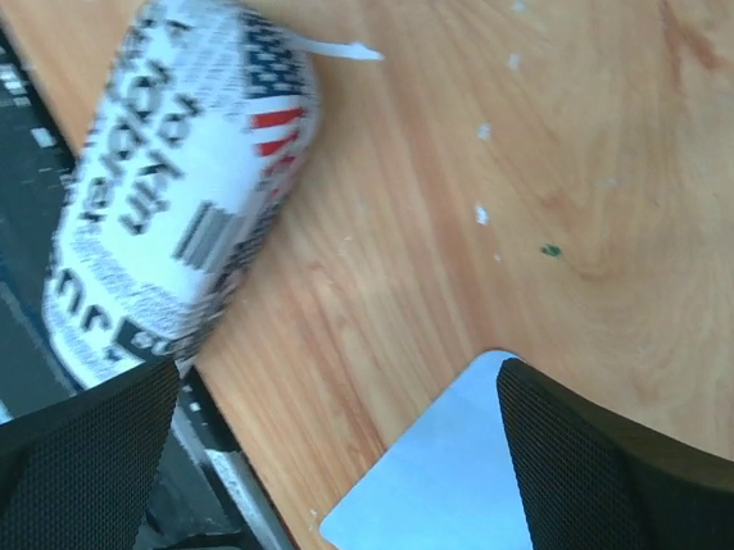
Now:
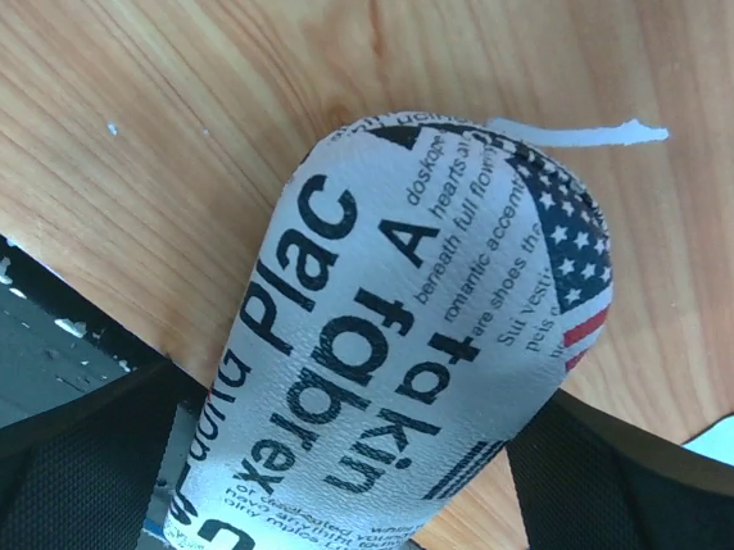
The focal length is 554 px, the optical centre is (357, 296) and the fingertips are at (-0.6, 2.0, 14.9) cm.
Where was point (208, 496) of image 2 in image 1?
[64, 241]
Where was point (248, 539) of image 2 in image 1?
[78, 290]
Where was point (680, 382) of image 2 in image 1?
[435, 304]
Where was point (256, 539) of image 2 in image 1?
[82, 290]
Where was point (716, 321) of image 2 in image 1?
[447, 236]
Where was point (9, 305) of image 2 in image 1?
[11, 111]
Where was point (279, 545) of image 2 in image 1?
[93, 298]
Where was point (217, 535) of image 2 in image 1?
[64, 288]
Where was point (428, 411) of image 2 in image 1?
[175, 156]
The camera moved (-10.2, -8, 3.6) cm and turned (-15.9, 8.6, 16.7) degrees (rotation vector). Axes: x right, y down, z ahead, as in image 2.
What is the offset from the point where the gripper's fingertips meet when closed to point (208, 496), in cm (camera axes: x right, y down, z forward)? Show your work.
Same point in image 1: (64, 241)
Lens distortion: small
Without the rotation = (64, 241) rotated by (15.9, -8.6, -16.7) degrees = (-99, 182)
Shift in y = 182 − 496 = -314 px
Pixels from centre = 182 − 296 = -114 px
Depth = (focal length × move down − pixels from centre × move ahead) / shift = (554 × (-8) − (-114) × 3.6) / (-314) = (-4432 − (-410.4)) / (-314) = -4021.6 / (-314) = 12.8 cm
Right of the camera = (x − centre x) × depth / focal length = (208 − 357) × 12.8 / 554 = -3.4 cm
Down from the camera = (y − centre y) × depth / focal length = (496 − 296) × 12.8 / 554 = 4.6 cm
Offset = (right, down, depth) − fingertips = (-3.4, 4.6, 12.8) − (-0.6, 2.0, 14.9) = (-2.8, 2.6, -2.1) cm
Would closing now pinch that exact spot? maybe
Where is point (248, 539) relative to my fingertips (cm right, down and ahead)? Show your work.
Same point in image 1: (78, 290)
Lens distortion: small
Without the rotation = (78, 290) rotated by (15.9, -8.6, -16.7) degrees = (-55, 231)
Shift in y = 231 − 539 = -308 px
Pixels from centre = 231 − 296 = -65 px
Depth = (focal length × move down − pixels from centre × move ahead) / shift = (554 × (-8) − (-65) × 3.6) / (-308) = (-4432 − (-234)) / (-308) = -4198 / (-308) = 13.6 cm
Right of the camera = (x − centre x) × depth / focal length = (248 − 357) × 13.6 / 554 = -2.7 cm
Down from the camera = (y − centre y) × depth / focal length = (539 − 296) × 13.6 / 554 = 6.0 cm
Offset = (right, down, depth) − fingertips = (-2.7, 6.0, 13.6) − (-0.6, 2.0, 14.9) = (-2.1, 4.0, -1.3) cm
Would closing now pinch that exact spot? maybe
